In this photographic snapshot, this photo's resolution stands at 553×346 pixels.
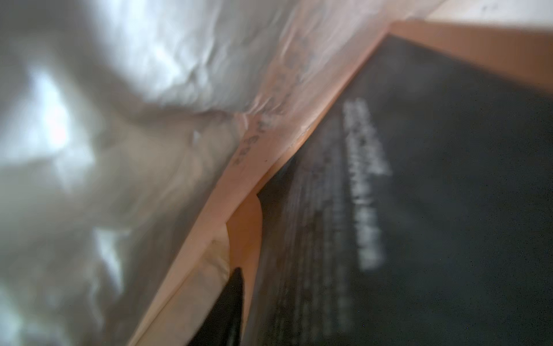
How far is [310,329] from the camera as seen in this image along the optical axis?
2.83 inches

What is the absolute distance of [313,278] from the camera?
0.085 meters

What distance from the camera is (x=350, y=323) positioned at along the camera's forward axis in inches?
2.54

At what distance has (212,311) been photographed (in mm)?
67

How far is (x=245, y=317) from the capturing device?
0.377 feet

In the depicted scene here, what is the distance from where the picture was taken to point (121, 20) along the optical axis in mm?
42

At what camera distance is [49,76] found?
4.0 cm
